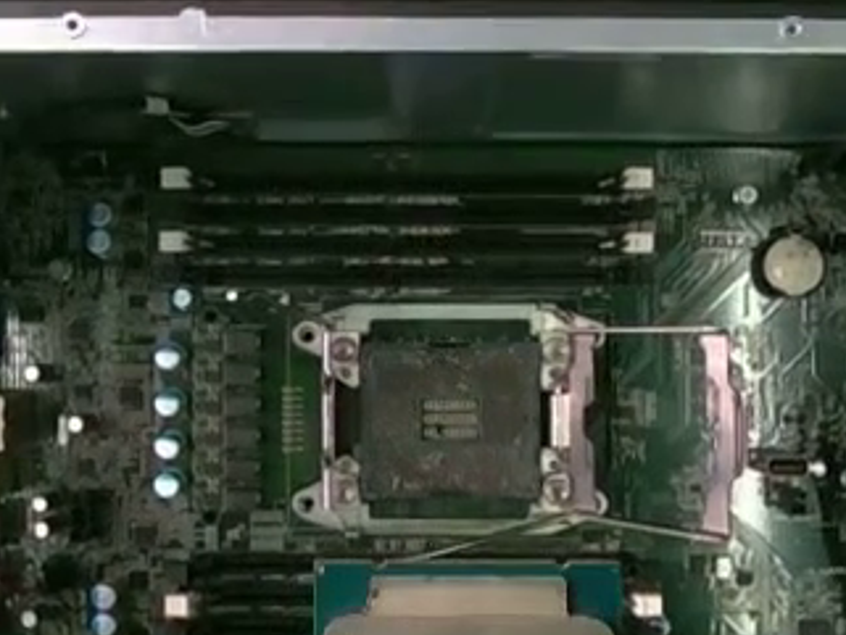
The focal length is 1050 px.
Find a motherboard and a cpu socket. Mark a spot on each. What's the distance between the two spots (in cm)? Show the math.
Motherboard: pixel (283, 362), depth ~ 34.5 cm
Cpu socket: pixel (451, 401), depth ~ 34.4 cm
Gap in the image plane ~ 5.7 cm
Depth gap = 34.5 - 34.4 = 0.1 cm
Straight-line distance = sqrt(gap in the image plane**2 + depth gap**2) = sqrt(5.7**2 + 0.1**2) = 5.7 cm
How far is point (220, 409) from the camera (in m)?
0.34
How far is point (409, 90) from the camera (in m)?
0.27
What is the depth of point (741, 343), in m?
0.35
